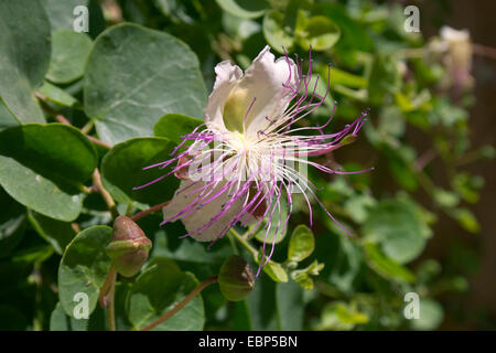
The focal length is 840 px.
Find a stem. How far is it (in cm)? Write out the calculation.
Pixel: (181, 303)
Edge pixels: (140, 330), (216, 276)
Span in the image = √((216 − 140)² + (330 − 276)²) = 93 px
Real span ≈ 2.2 cm
Depth = focal length × real span ÷ span in the image = 840 × 2.2 ÷ 93 = 19.9 cm
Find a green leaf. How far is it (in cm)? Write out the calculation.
Pixel: (139, 82)
Edge pixels: (84, 99), (198, 64)
Span in the image = √((198 − 84)² + (99 − 64)²) = 119 px
Real span ≈ 3.1 cm
Depth = focal length × real span ÷ span in the image = 840 × 3.1 ÷ 119 = 21.9 cm
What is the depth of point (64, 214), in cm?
19.8
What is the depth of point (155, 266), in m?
0.205
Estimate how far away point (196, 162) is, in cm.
18.2
